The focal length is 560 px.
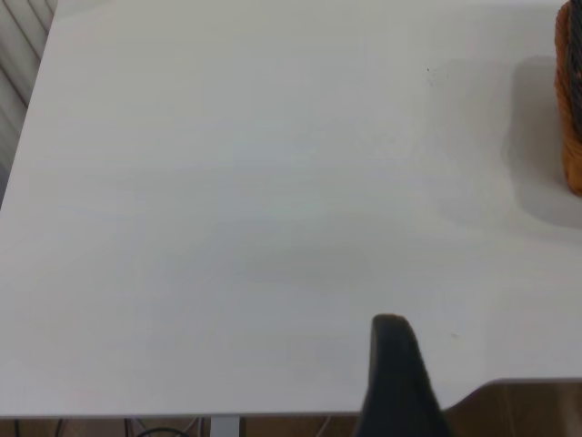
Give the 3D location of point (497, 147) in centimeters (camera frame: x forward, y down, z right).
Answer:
(57.4, -8.0, 20.5)

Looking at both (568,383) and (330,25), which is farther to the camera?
(330,25)

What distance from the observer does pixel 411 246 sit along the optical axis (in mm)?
524

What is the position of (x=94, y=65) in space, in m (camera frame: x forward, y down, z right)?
(0.635, -0.181, -0.229)

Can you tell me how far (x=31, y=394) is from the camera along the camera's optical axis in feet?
1.53

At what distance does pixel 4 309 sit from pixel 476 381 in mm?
416

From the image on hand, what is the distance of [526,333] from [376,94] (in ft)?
0.95

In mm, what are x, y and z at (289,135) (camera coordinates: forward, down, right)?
(586, -95, -8)

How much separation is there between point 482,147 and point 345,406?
29.7cm

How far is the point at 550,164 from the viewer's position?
56.3 centimetres

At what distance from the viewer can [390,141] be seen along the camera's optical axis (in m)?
0.58

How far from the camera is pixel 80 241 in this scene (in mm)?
533

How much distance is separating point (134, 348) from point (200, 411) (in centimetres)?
8.1

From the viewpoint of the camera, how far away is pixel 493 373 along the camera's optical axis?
1.534 ft

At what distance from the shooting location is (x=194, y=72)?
62.8 cm

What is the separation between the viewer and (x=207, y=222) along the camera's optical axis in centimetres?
54.0

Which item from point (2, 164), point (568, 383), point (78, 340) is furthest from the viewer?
point (2, 164)

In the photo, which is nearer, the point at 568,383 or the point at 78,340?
the point at 568,383

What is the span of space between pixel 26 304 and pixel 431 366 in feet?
1.18

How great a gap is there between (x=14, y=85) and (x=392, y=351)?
2.222 feet

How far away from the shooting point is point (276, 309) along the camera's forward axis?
19.60 inches

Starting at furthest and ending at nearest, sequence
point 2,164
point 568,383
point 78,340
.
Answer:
point 2,164, point 78,340, point 568,383
